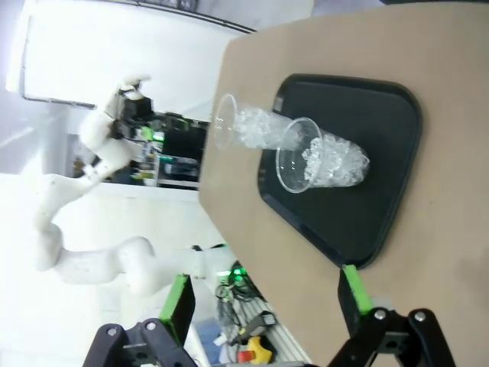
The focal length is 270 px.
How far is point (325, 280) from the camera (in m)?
0.415
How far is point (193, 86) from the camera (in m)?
2.166
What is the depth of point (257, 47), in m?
0.665
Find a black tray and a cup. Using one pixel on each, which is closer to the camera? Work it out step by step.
Black tray: at (345, 221), depth ≈ 38.5 cm
Cup: at (323, 160), depth ≈ 32.9 cm
Compare the depths: 32.9 < 38.5
Answer: cup
